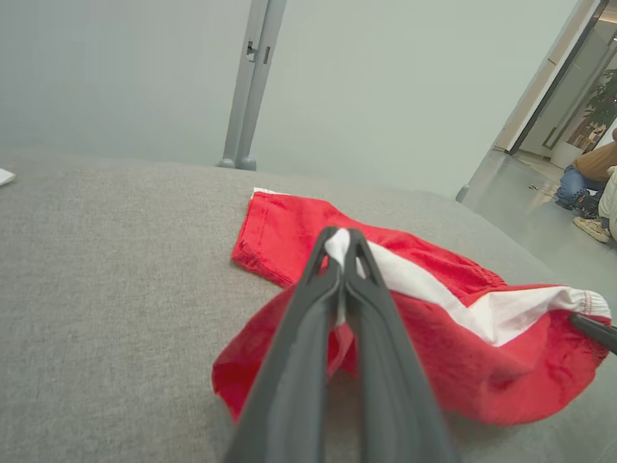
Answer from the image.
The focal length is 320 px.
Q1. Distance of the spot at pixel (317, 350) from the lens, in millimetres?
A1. about 65 mm

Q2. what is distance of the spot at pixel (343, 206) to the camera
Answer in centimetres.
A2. about 44.2 cm

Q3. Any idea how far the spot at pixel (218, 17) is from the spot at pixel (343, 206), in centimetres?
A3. about 42.8 cm

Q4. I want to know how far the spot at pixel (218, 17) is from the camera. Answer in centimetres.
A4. about 56.4 cm

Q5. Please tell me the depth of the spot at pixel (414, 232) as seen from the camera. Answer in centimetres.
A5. about 44.5 cm

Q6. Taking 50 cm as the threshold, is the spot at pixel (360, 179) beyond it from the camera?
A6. yes

